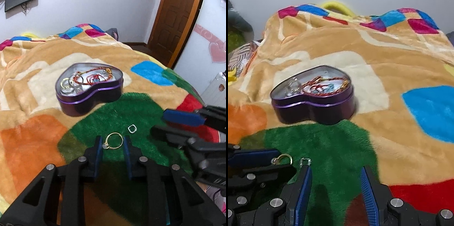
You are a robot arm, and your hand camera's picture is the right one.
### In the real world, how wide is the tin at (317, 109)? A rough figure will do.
It's about 9 cm across.

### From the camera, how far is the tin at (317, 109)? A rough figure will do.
Close to 17 cm.

